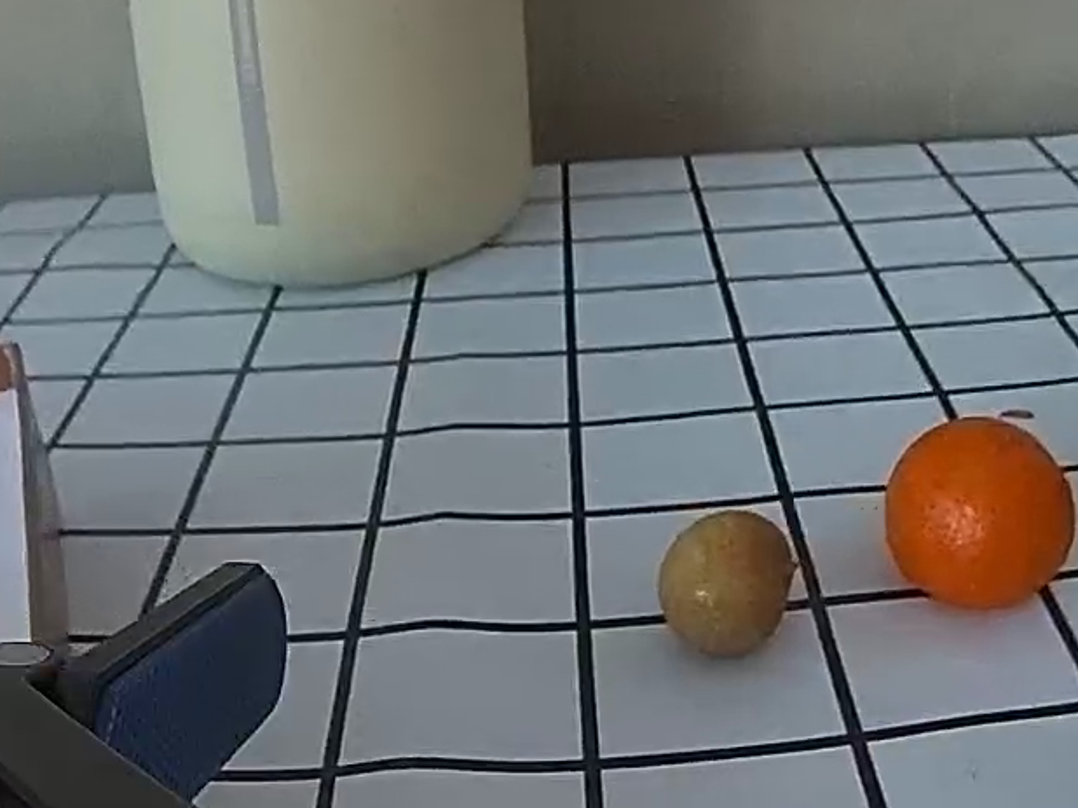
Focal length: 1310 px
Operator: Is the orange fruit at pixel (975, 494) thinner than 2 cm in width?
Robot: no
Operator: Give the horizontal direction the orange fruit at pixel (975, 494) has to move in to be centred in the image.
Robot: left
